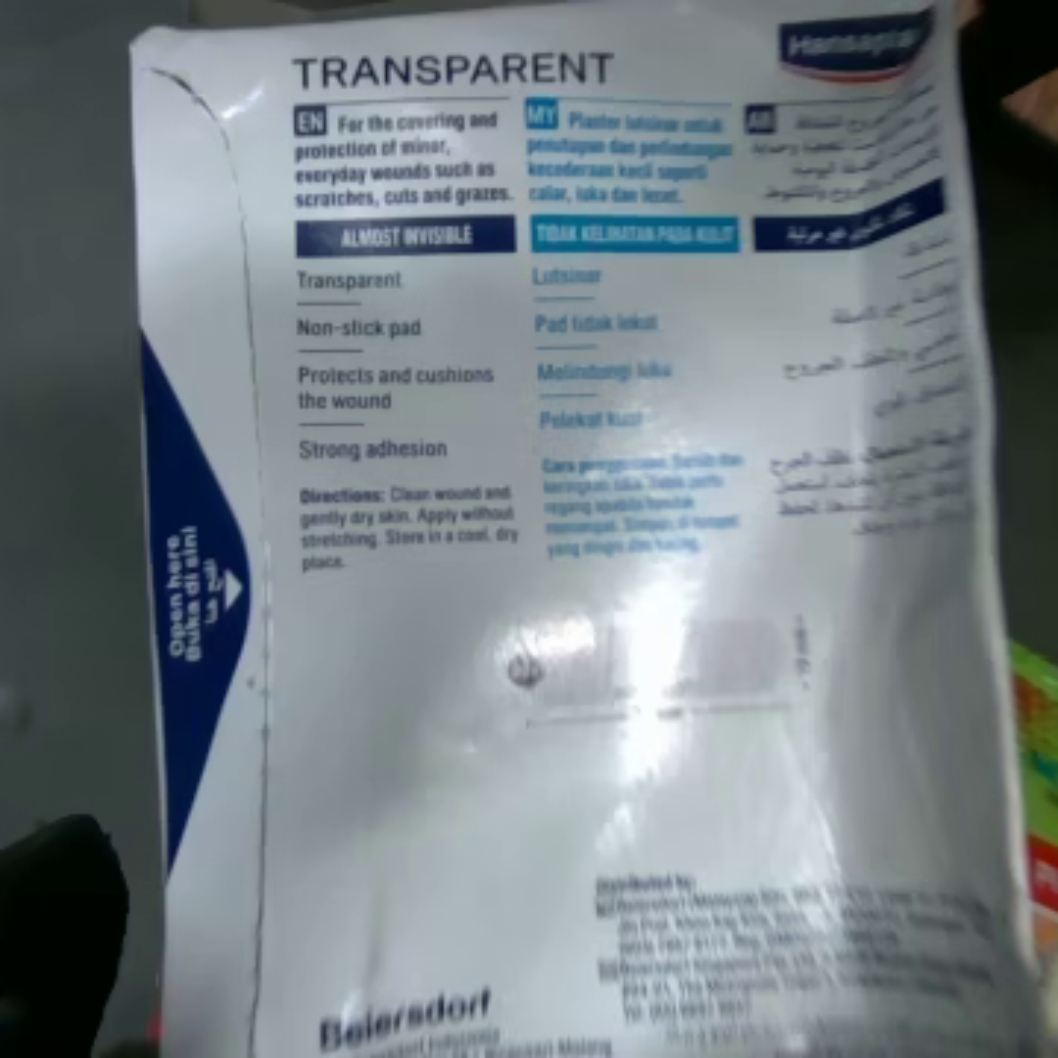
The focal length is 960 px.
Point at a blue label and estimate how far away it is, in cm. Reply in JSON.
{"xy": [780, 233], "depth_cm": 8.7}
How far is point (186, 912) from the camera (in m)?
0.081
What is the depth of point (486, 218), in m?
0.084
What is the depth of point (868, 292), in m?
0.087
